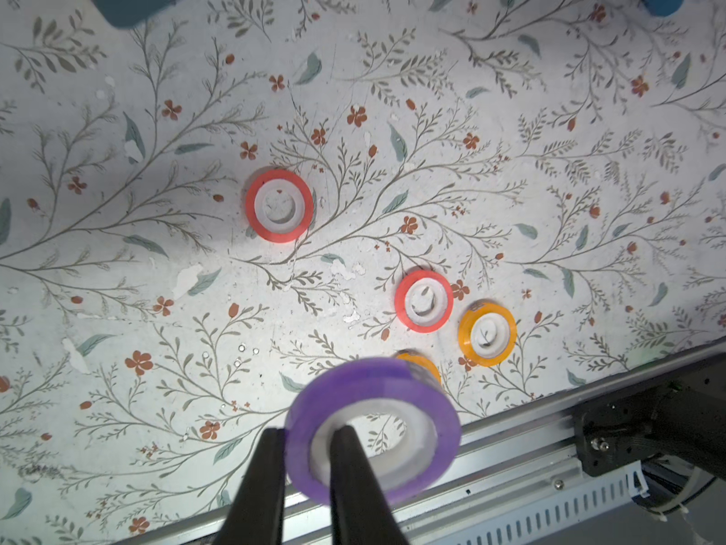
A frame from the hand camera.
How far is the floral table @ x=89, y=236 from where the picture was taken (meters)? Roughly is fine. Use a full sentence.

The floral table @ x=89, y=236 has a depth from the camera of 0.20 m.

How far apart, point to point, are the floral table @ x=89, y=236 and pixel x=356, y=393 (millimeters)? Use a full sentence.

In the real scene, the floral table @ x=89, y=236 and pixel x=356, y=393 are separated by 241 mm, point to point.

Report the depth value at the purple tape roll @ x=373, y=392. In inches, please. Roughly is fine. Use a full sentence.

The distance from the camera to the purple tape roll @ x=373, y=392 is 3 in.

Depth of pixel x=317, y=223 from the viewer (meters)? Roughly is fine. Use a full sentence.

From the lens, pixel x=317, y=223 is about 0.25 m away.

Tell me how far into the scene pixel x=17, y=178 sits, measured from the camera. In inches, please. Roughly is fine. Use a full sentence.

The estimated depth of pixel x=17, y=178 from the camera is 7 in.

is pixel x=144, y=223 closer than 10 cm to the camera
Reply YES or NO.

NO

